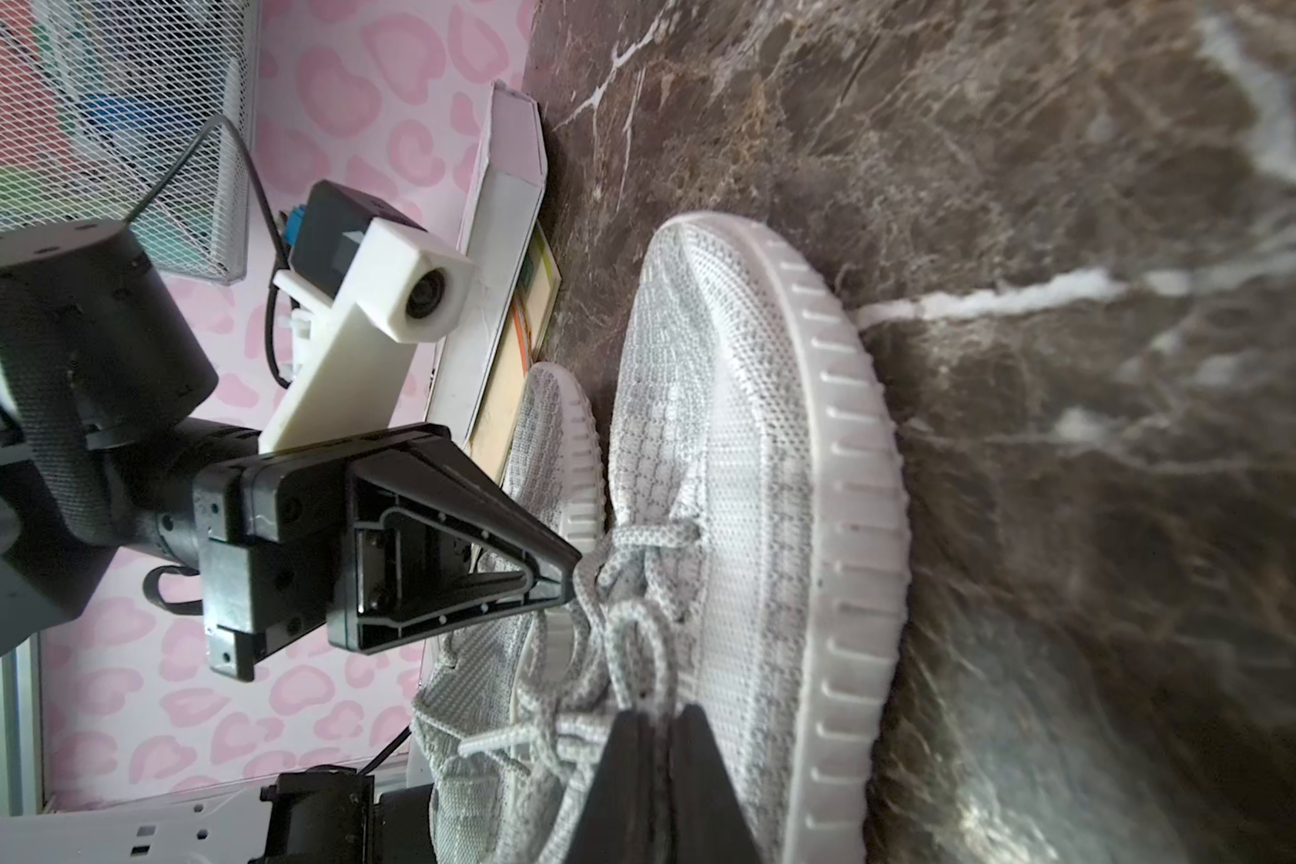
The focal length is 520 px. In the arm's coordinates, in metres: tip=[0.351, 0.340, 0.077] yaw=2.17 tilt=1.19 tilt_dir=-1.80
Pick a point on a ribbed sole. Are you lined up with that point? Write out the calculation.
Ribbed sole: at (859, 501)
Where the gripper would land if it went straight down: (767, 724)
Error right in the image ≈ 0.019 m
Error up in the image ≈ 0.042 m
Image right, in the arm's axes = (cos(yaw), sin(yaw)) = (cos(2.17), sin(2.17)) = (-0.564, 0.826)
Image up, in the arm's axes = (-sin(yaw), cos(yaw)) = (-0.826, -0.564)
Move = error right × image right + error up × image up = 0.019 × (-0.564, 0.826) + 0.042 × (-0.826, -0.564) = (-0.045, -0.008) m
New position = tip + move = (0.351, 0.340) + (-0.045, -0.008) = (0.306, 0.332) m
Length of the move = √((-0.045)² + (-0.008)²) = 0.046 m
Lined up (within 0.02 m)? 0.046 ≥ 0.02, so no
